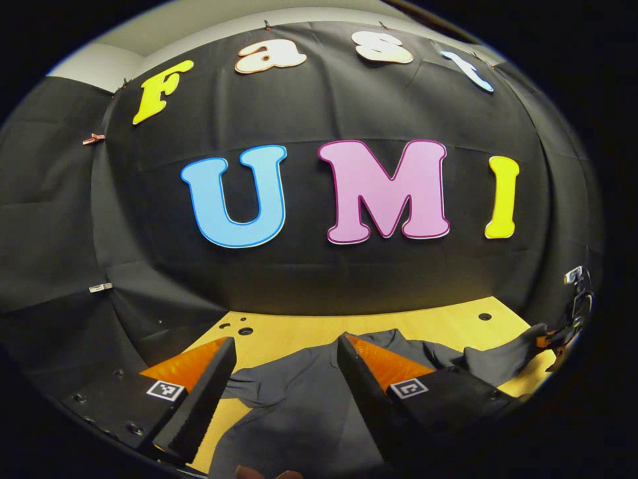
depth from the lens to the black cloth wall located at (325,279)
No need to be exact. approx. 650 mm
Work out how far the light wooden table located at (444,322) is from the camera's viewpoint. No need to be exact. approx. 567 mm
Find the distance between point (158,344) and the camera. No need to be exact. approx. 606 mm
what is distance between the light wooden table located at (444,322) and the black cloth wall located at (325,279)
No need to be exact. approx. 447 mm
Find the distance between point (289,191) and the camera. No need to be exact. approx. 550 mm
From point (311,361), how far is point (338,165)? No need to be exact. approx. 589 mm
